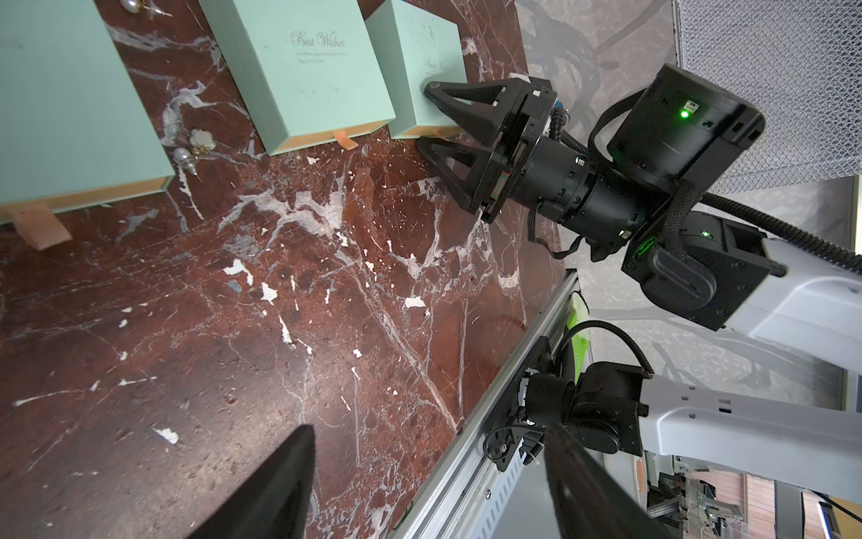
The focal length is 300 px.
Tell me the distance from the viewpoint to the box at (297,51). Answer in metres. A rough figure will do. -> 0.18
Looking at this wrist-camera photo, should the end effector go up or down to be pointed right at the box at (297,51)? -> up
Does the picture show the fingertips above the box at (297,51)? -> no
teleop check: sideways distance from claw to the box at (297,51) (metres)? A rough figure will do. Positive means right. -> -0.08
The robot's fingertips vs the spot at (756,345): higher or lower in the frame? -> lower
